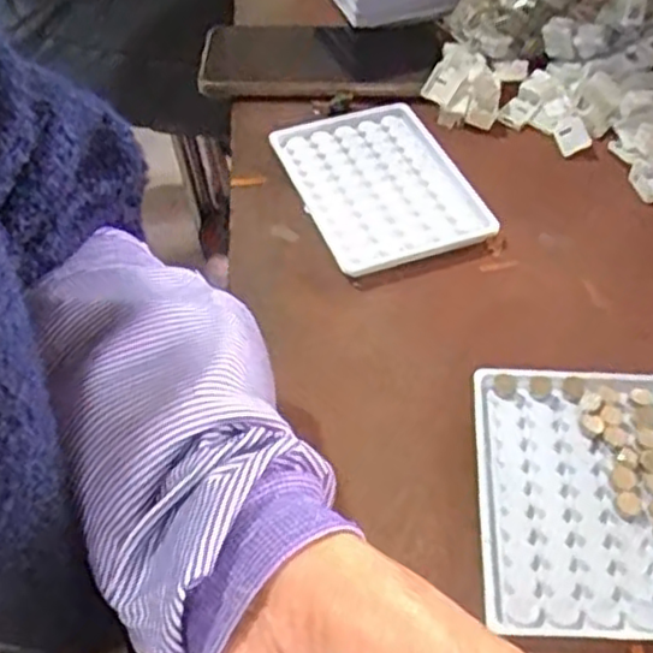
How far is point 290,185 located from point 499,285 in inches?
5.53

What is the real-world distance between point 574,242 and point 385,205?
11.2cm

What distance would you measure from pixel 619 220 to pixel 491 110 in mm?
114

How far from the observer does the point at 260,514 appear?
244 mm

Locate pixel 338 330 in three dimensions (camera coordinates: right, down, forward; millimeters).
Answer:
(6, 2, 426)

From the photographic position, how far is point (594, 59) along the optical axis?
55.6 centimetres

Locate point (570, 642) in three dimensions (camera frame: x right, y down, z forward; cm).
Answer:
(9.4, 12.2, 30.6)

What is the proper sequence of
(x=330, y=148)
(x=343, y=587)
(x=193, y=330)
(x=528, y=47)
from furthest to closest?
(x=528, y=47), (x=330, y=148), (x=193, y=330), (x=343, y=587)

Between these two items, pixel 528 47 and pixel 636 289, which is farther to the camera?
pixel 528 47

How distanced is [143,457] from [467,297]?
0.231m

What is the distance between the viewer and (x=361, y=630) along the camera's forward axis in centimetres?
21.8

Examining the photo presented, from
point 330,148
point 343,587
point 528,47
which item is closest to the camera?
point 343,587

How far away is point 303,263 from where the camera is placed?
1.496 feet

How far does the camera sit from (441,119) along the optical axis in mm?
532

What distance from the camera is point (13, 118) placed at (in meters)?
0.318

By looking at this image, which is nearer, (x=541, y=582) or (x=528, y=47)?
(x=541, y=582)

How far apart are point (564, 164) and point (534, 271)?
0.105m

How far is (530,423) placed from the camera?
0.377 metres

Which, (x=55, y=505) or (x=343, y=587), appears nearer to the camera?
(x=343, y=587)

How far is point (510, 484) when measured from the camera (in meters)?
0.353

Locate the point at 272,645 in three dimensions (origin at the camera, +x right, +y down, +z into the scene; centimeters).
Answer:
(-1.5, 9.1, 22.9)

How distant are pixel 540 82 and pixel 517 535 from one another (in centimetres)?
33.6

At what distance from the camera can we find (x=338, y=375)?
41.1cm
